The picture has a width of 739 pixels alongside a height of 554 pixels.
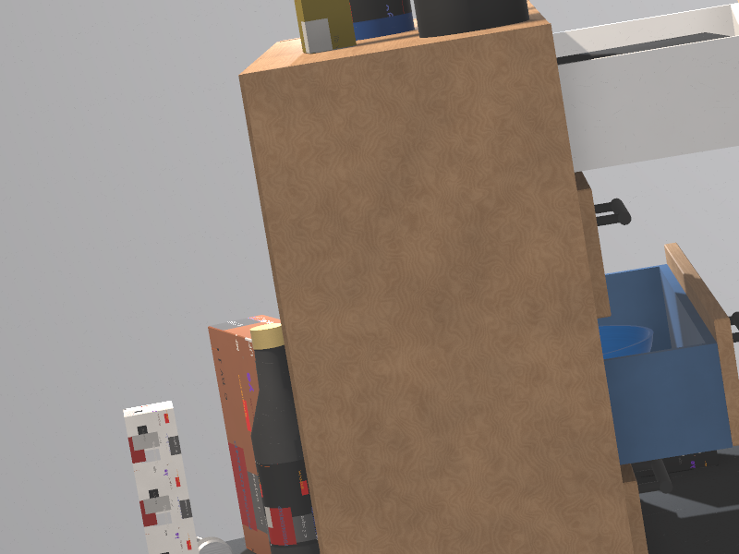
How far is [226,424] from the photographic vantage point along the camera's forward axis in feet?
8.559

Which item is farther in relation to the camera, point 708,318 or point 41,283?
point 41,283

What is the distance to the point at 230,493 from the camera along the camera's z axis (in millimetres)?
6700

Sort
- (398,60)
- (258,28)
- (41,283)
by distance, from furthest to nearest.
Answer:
(41,283), (258,28), (398,60)

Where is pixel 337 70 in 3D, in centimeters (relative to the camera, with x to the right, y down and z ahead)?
(-2.4, -15.4, 207.0)

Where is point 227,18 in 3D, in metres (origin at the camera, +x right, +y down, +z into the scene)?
(-0.328, -0.600, 6.437)

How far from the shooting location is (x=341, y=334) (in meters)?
2.096

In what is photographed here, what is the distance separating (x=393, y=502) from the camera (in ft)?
6.931

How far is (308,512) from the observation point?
241.9cm

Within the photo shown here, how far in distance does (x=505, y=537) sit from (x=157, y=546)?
0.427 meters

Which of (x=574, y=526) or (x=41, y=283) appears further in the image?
(x=41, y=283)

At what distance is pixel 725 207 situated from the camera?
5888mm

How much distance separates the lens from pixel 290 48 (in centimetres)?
238.8

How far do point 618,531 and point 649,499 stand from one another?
1.474 feet

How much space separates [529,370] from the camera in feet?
6.878

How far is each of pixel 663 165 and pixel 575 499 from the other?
388.4 cm

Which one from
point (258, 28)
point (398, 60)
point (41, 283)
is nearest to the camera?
point (398, 60)

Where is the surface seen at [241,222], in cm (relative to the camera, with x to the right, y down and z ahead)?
(-30.0, -12.7, 652.9)

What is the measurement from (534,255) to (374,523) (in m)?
0.238

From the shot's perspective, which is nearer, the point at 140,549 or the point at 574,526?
the point at 574,526

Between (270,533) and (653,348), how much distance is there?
40.9 cm

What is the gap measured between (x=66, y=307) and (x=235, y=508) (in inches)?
25.86

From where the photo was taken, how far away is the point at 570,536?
6.932ft
